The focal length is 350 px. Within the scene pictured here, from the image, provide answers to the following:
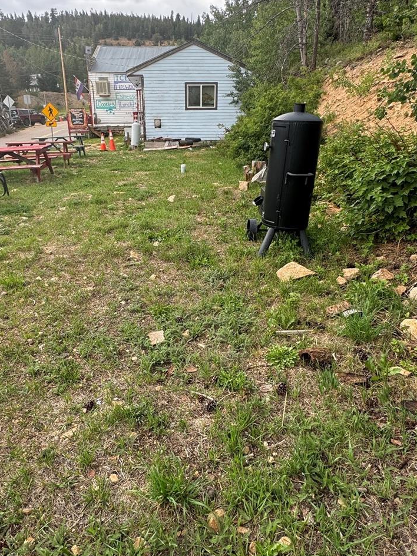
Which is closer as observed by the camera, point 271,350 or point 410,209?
point 271,350

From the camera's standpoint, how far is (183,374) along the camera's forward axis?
2392mm

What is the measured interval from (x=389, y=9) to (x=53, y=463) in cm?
1372

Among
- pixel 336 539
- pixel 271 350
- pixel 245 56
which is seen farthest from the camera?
pixel 245 56

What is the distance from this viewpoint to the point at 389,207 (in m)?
3.37

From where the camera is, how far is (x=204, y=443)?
1908 mm

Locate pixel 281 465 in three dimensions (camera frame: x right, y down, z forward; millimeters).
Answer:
(347, 900, 1753)

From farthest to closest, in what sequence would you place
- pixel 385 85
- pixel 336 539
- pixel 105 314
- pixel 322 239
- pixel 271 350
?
pixel 385 85 → pixel 322 239 → pixel 105 314 → pixel 271 350 → pixel 336 539

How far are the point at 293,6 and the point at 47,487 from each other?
1412 centimetres

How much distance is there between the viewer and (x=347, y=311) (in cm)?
278

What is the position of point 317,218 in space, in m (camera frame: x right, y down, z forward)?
(1.38, -0.76, 4.55)

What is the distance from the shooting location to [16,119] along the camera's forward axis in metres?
36.4

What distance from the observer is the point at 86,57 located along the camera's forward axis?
29801mm

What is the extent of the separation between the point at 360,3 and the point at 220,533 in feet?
49.4

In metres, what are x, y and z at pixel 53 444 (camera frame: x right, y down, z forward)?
(-0.85, 0.91, 1.90)

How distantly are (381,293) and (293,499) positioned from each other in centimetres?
183

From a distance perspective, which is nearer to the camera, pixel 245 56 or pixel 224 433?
pixel 224 433

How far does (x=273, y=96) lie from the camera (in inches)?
389

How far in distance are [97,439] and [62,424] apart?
0.86ft

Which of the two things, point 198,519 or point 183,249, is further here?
point 183,249

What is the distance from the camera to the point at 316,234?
4169mm

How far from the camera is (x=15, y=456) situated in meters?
1.83

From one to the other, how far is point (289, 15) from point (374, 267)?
14574 mm
